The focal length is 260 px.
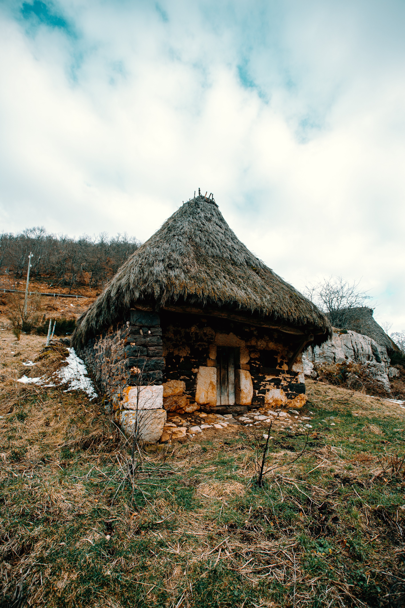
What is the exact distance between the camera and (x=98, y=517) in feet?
6.35

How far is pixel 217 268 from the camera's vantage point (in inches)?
189

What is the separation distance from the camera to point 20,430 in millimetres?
3480

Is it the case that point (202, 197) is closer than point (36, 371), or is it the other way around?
point (36, 371)

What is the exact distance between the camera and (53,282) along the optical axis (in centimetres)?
2447

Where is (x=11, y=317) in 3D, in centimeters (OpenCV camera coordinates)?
(-1025, 70, 1380)

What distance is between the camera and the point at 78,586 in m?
1.41

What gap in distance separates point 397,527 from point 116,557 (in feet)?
6.35

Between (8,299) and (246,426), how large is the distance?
19.4 meters

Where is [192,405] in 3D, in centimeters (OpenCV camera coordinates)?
(-19, 189, 477)

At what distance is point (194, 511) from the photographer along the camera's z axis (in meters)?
2.08

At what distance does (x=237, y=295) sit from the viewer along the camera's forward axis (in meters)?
4.34

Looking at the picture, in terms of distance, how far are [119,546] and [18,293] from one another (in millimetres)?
22091

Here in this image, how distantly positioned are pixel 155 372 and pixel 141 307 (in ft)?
3.22

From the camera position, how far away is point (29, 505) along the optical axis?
198cm

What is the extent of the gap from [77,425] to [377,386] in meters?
9.07

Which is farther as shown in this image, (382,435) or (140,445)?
(382,435)

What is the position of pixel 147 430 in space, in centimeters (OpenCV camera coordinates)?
(-75, 172, 349)

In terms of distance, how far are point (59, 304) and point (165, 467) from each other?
1943 cm

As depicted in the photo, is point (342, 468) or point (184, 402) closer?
point (342, 468)

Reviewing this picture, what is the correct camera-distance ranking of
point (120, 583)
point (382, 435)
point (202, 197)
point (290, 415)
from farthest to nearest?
point (202, 197) → point (290, 415) → point (382, 435) → point (120, 583)

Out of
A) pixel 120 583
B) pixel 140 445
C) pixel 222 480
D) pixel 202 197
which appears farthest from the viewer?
pixel 202 197

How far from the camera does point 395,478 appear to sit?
8.11 ft
